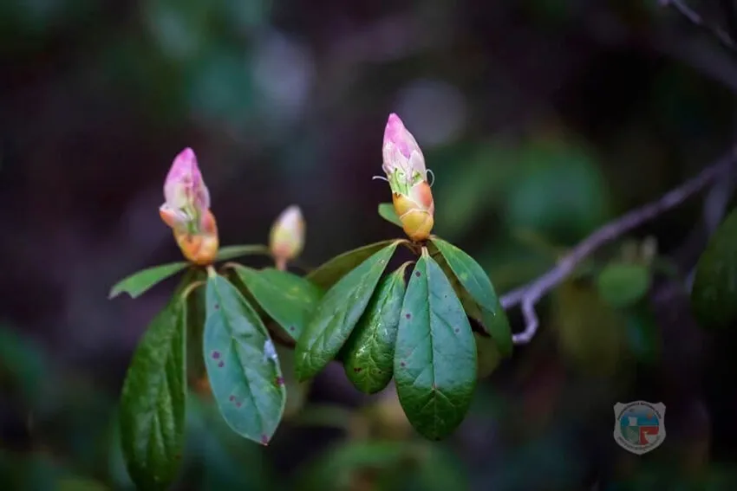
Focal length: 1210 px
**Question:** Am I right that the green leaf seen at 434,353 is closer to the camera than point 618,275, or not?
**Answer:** Yep

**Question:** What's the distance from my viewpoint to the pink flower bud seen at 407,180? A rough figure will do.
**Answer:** 40 cm

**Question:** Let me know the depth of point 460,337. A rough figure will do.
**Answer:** 38 cm

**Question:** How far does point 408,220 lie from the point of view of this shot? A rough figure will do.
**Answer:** 40 cm

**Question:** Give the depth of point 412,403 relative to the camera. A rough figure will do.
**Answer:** 38 cm

